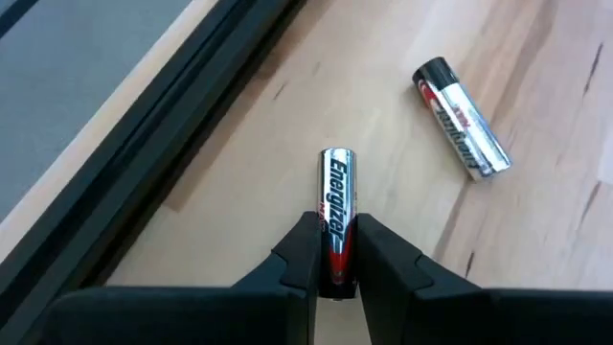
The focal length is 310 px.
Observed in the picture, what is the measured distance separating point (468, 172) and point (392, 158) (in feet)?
0.095

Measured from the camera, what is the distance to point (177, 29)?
4.50 inches

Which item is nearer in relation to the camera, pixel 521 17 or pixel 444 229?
pixel 444 229

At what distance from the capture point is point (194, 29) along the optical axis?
0.112 metres

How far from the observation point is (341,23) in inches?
5.10

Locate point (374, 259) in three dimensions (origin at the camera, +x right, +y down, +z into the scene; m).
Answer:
(0.016, 0.021, 0.077)

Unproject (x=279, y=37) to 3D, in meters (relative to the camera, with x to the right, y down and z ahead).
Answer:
(-0.012, -0.056, 0.126)

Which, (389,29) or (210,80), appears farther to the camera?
(389,29)

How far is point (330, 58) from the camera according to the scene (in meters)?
0.125

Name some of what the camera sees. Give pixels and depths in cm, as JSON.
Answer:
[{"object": "black frame rail", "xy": [192, 105], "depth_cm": 10.5}]

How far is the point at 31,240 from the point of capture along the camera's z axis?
88 millimetres

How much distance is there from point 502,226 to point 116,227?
13.0 cm

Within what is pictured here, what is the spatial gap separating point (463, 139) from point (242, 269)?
86 mm

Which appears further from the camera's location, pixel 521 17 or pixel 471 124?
pixel 521 17

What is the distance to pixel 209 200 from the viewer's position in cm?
10.7

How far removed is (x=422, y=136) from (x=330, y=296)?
0.068m

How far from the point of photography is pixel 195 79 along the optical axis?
10.9 cm

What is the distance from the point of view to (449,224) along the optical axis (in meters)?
0.109
